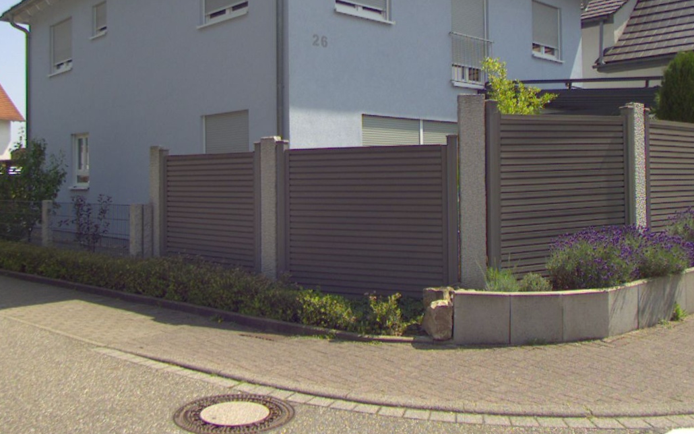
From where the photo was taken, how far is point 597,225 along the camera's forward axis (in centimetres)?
749

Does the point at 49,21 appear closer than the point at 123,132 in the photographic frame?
No

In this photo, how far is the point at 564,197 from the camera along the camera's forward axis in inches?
286

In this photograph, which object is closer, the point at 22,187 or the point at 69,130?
the point at 22,187

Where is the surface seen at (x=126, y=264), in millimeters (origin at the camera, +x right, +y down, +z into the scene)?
(-2869, 596, 8549)

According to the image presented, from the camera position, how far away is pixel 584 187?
292 inches

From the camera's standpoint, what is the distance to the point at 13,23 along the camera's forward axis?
17336 millimetres

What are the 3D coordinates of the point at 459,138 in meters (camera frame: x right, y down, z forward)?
(1.11, -0.76, 6.76)

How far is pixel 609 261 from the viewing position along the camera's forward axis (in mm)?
6245

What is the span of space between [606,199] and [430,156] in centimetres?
210

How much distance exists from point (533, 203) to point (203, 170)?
3998 millimetres

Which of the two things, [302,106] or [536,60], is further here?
[536,60]

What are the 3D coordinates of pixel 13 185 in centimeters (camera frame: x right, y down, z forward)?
(-658, -58, 1267)

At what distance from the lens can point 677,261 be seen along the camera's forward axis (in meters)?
6.71

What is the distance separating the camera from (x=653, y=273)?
21.9 ft

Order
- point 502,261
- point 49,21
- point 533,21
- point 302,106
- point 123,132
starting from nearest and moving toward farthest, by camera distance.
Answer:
point 502,261, point 302,106, point 123,132, point 533,21, point 49,21

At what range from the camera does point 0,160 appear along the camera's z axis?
40.3 feet

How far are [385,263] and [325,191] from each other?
100cm

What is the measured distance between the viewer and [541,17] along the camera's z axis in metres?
16.0

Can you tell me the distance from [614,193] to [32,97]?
15.7 m

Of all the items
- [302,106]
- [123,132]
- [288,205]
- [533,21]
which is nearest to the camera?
[288,205]

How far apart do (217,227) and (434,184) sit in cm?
295

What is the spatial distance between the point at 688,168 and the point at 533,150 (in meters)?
2.87
